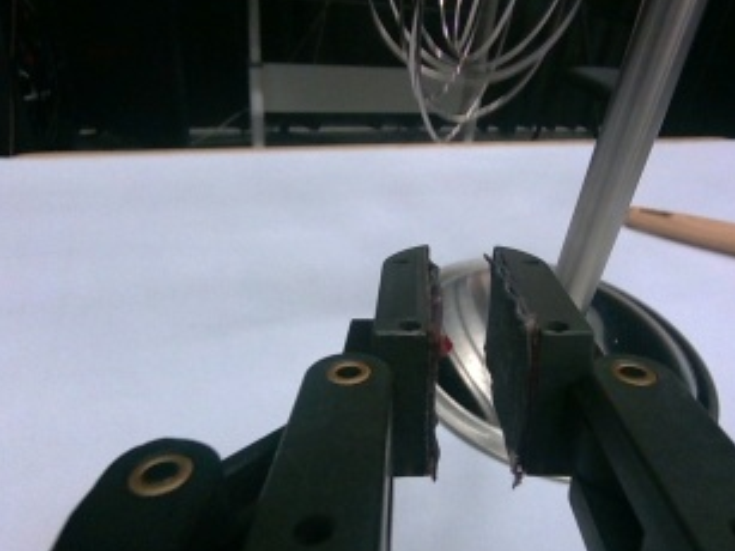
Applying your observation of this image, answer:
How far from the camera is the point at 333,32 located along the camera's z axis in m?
1.78

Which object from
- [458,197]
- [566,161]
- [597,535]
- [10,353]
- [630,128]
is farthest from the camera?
[566,161]

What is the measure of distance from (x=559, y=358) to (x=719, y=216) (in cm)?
40.1

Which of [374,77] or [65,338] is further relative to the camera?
[374,77]

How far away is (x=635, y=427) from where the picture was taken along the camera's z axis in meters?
0.06

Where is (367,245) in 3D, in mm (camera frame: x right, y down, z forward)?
(1, -17, 304)

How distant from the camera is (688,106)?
1429 mm

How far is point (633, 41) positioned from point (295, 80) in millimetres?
1549

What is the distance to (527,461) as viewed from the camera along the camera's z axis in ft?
0.26

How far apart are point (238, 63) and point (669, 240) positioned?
72.66 inches

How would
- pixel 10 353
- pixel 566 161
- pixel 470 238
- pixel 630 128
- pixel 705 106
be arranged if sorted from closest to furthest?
pixel 630 128, pixel 10 353, pixel 470 238, pixel 566 161, pixel 705 106

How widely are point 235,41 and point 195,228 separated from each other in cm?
178.2

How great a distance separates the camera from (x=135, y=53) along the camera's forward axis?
1525 mm

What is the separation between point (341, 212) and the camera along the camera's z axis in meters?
0.33

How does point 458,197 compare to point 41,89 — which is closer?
point 458,197

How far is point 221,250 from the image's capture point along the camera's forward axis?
28.7 centimetres

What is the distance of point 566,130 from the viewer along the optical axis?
2.15 meters

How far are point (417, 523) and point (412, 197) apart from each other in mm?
238

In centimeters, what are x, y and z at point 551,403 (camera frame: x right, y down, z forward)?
(2.8, 1.9, 7.6)

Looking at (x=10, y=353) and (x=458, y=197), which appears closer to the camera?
(x=10, y=353)

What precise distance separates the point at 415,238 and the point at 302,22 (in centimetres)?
165.4

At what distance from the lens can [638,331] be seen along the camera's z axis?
24.3 centimetres

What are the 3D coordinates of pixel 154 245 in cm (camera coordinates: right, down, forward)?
(-11.2, -1.6, 28.6)
